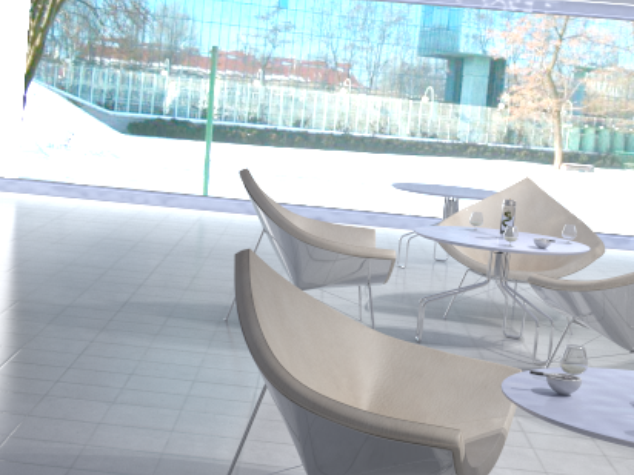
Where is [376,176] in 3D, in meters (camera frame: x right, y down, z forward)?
(0.56, -0.59, 13.21)

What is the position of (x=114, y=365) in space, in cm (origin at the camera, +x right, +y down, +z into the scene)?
(-82, 52, 552)

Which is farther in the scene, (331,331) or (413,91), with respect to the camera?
(413,91)

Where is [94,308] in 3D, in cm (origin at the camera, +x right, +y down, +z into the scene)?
(-110, 35, 669)

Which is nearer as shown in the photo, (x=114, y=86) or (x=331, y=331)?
(x=331, y=331)

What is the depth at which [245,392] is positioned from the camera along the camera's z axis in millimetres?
5287

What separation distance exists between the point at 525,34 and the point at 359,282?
23.3 feet

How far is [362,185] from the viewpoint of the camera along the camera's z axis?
13.2 meters

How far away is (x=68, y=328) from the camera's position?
615 centimetres

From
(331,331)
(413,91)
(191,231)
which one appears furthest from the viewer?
(413,91)

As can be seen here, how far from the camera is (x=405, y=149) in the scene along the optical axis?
13.2 metres

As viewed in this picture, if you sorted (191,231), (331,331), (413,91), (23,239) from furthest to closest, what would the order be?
(413,91) → (191,231) → (23,239) → (331,331)

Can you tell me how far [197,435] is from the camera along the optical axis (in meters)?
4.61

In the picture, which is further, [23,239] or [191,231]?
[191,231]

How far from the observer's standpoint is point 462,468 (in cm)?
322

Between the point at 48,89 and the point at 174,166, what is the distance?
1.45 meters

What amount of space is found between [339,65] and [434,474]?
396 inches

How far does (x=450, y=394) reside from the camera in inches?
154

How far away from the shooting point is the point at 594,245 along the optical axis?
294 inches

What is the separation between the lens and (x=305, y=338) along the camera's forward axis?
3807 millimetres

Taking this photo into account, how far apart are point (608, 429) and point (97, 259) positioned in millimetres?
5609

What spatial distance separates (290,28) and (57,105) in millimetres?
2382

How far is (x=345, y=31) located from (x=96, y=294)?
6.54 meters
